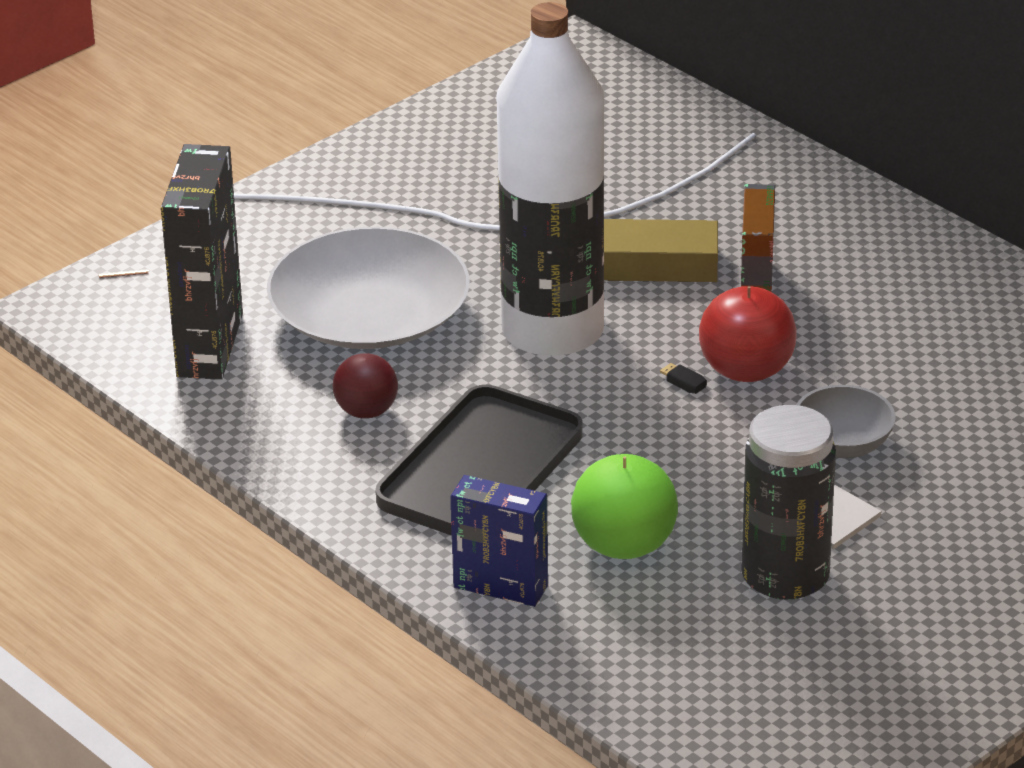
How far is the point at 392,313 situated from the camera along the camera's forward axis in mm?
2978

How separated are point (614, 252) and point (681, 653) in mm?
498

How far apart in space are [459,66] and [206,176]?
88.57 inches

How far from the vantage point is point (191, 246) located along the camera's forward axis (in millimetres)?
2832

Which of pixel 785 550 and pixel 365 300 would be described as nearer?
pixel 785 550

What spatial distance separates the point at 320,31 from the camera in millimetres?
5159

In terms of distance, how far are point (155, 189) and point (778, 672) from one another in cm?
237.7

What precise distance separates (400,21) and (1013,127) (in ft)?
7.517

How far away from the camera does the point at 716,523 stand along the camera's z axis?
274.6 centimetres

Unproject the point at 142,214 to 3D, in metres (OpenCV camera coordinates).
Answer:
(-0.511, -0.234, 4.769)

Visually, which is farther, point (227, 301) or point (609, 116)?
point (609, 116)

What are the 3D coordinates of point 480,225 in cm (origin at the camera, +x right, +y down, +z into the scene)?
(-2.8, -14.2, 308.5)

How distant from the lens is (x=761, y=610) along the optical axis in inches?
104.69

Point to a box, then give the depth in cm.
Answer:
(202, 261), 284.0 cm

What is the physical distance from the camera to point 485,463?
280.8 cm

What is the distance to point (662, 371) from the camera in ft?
9.510

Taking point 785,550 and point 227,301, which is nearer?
point 785,550

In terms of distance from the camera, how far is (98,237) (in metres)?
4.725
